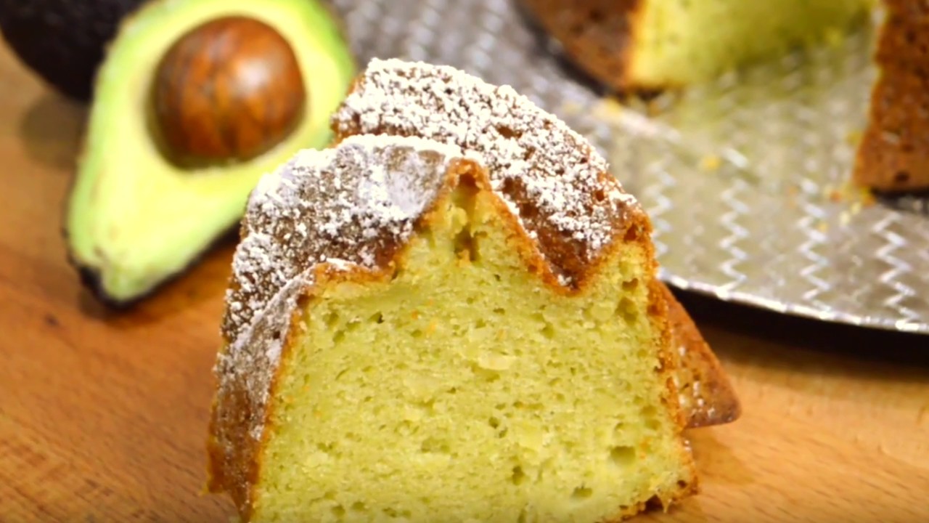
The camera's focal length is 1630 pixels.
> the avocado pit, width
0.035 metres
> How far is the slice of bundt cake at 433,122 from me, looking through this camera?
0.288 metres
> How much distance lies between the slice of bundt cake at 433,122 and the avocado pit at 226,92, point to point?
0.086 metres
